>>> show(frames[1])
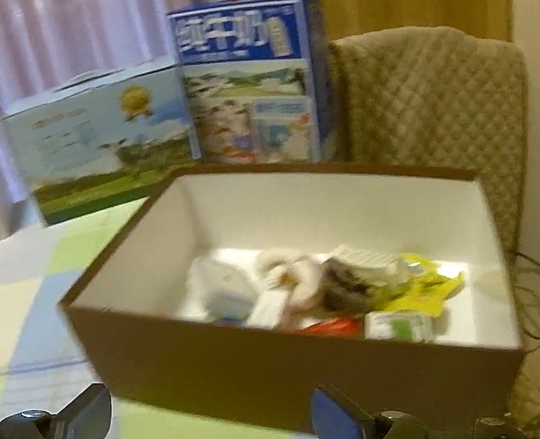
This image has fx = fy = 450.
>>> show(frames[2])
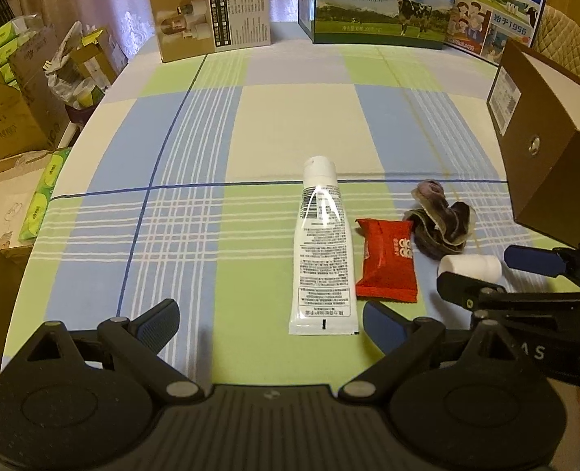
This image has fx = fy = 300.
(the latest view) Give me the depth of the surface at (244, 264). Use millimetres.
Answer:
217 millimetres
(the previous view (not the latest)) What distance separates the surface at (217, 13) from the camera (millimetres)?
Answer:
632 millimetres
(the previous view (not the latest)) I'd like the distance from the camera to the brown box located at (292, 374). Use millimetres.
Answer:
297 millimetres
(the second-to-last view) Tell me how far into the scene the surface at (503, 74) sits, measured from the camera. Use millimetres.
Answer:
795 millimetres
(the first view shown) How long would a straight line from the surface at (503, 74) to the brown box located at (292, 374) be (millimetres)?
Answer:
786 millimetres
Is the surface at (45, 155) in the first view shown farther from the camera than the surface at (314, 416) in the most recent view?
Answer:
Yep
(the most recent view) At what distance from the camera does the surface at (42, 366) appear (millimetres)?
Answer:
52 millimetres
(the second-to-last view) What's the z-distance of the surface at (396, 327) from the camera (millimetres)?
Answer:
385 millimetres
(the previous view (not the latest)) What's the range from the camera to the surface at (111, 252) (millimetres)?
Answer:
400 millimetres
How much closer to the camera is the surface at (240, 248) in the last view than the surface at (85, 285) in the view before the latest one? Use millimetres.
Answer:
134 millimetres
